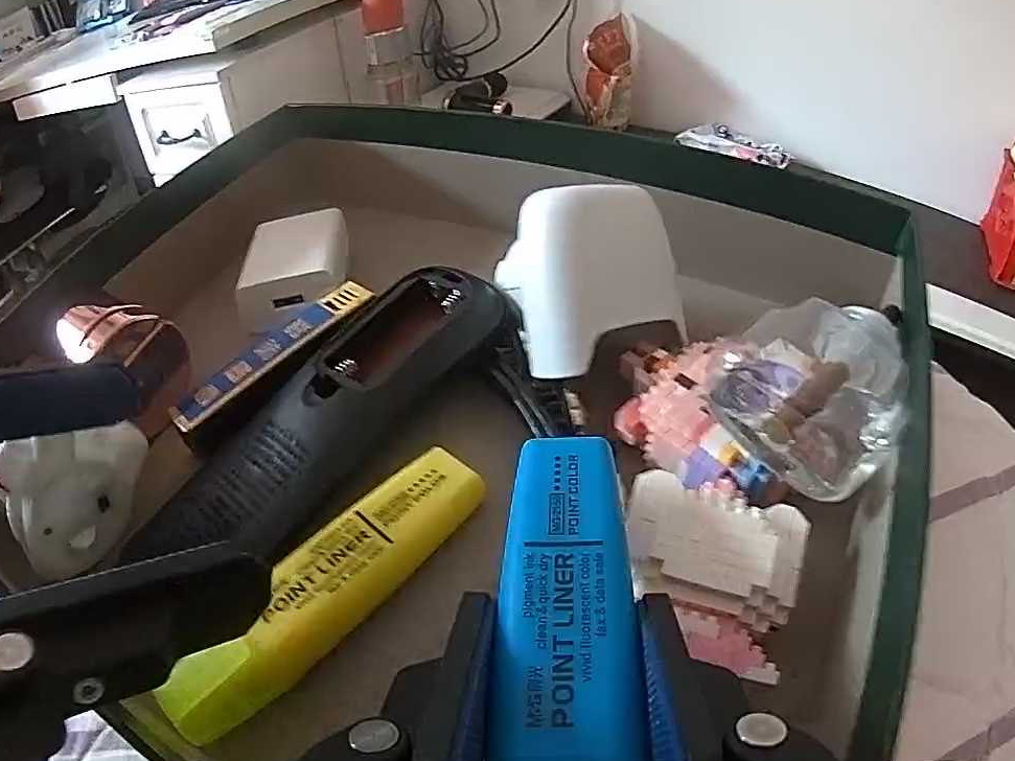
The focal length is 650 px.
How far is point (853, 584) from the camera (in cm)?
13.8
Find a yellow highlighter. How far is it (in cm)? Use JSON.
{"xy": [332, 575], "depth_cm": 14.8}
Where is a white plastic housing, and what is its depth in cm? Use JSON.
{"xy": [587, 277], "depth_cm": 17.3}
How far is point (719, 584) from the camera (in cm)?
13.2
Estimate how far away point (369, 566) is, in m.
0.151
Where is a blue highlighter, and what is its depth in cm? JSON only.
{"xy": [562, 575], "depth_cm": 11.6}
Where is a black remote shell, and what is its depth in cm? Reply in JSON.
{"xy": [322, 429], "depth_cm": 17.2}
